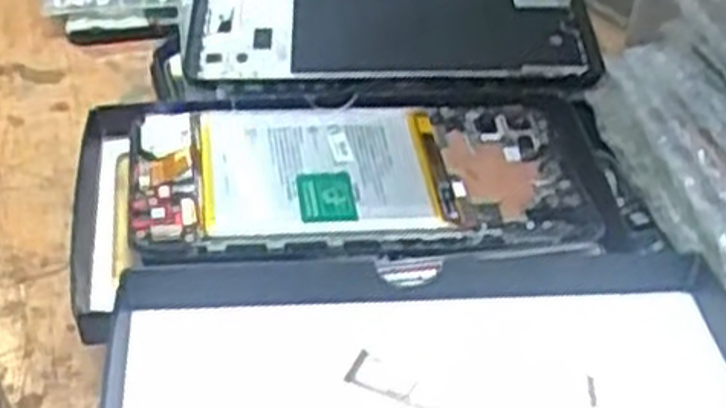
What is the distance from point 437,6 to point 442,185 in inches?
3.84

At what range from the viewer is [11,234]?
388mm

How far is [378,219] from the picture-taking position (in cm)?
35.8

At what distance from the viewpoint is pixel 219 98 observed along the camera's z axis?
0.395m

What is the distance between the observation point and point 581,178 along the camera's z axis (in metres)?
0.383

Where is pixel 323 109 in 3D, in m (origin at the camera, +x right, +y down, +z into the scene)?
(-0.014, -0.035, 0.394)

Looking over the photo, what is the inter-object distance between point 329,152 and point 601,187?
96 mm

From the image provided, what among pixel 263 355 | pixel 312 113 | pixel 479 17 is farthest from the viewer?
pixel 479 17

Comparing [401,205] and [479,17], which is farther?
[479,17]

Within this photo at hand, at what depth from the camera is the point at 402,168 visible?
1.227ft

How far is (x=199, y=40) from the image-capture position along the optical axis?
0.420 m

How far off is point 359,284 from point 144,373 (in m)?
0.075

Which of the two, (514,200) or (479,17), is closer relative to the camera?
(514,200)

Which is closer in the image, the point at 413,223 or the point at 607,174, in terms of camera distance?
the point at 413,223

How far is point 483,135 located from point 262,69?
0.088 m

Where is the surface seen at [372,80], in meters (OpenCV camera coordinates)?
(0.003, -0.047, 0.408)

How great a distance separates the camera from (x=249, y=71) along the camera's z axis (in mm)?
410

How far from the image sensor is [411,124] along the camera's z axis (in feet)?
1.283

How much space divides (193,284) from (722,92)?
17.5 centimetres

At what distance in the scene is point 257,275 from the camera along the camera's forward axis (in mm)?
324

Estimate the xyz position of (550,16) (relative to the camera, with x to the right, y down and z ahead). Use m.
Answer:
(0.074, -0.074, 0.430)

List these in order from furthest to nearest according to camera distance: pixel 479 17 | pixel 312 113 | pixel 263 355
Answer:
pixel 479 17 → pixel 312 113 → pixel 263 355

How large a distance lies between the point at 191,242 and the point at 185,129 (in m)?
0.049
